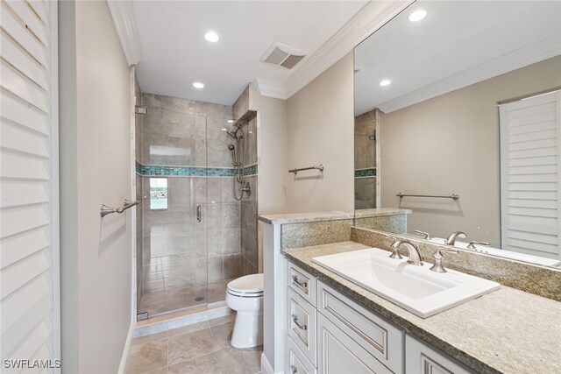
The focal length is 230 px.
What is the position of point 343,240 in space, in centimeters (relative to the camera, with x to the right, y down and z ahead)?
(46, 39, 169)

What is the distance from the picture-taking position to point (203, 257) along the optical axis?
9.71 feet

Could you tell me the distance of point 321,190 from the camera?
83.1 inches

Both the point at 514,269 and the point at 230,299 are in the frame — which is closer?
the point at 514,269

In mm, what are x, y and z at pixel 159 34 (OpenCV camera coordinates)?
(-900, -1139, 1727)

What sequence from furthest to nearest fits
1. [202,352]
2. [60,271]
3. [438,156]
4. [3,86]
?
[202,352], [438,156], [60,271], [3,86]

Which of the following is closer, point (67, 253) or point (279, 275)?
point (67, 253)

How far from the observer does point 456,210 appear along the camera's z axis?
1169mm

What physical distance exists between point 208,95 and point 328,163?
1839 millimetres

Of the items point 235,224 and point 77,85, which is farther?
point 235,224

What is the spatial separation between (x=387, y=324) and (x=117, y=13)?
6.92 ft

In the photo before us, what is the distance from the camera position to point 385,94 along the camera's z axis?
155 centimetres

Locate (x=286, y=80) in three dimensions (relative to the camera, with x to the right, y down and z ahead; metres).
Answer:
(0.06, -1.15, 2.49)

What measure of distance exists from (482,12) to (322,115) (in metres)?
1.18

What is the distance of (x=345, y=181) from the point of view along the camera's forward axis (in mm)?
1835

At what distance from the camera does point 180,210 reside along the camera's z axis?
9.41ft

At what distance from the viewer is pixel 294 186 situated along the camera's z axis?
254 centimetres

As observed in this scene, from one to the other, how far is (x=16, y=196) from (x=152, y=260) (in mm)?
2464

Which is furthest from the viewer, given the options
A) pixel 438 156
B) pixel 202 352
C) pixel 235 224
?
pixel 235 224

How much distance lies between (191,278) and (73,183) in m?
2.33

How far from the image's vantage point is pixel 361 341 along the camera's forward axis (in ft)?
2.85

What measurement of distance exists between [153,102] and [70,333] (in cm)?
267

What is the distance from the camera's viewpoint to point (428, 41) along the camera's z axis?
4.23ft
